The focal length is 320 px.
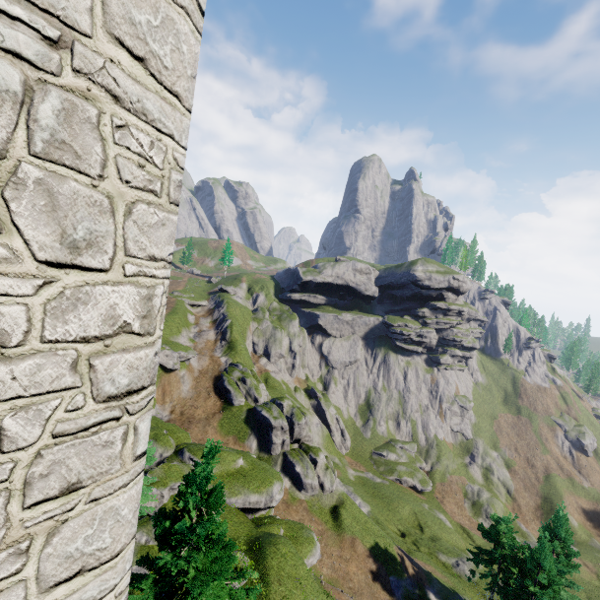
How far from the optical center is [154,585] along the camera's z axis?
12076 millimetres

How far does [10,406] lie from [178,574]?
45.3 ft

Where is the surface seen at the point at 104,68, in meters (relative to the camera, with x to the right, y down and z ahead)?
(-1.62, -1.93, 2.61)

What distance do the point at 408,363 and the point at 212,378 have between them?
160 ft

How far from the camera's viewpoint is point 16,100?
7.21 ft

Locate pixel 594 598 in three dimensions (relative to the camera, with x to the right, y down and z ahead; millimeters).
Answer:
(41213, 41760, 44380)

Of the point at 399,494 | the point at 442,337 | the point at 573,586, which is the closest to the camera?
the point at 573,586

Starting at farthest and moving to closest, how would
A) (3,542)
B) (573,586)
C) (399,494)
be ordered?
(399,494) > (573,586) > (3,542)

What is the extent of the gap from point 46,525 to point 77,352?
158cm

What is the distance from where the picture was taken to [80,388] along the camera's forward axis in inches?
114

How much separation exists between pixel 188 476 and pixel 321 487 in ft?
100

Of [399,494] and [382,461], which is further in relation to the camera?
[382,461]

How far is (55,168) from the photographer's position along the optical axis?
2452mm

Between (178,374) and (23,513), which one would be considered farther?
(178,374)

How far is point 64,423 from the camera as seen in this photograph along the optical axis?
2823 millimetres

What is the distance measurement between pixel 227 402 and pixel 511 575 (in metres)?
34.2

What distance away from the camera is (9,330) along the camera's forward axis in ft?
7.82

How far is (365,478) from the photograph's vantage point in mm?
55946

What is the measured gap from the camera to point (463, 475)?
211 feet

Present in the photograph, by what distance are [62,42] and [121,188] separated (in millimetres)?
1066

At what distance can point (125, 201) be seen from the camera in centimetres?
294

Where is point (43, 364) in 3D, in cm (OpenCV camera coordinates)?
(-211, 53, 261)

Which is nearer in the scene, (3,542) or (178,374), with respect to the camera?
(3,542)
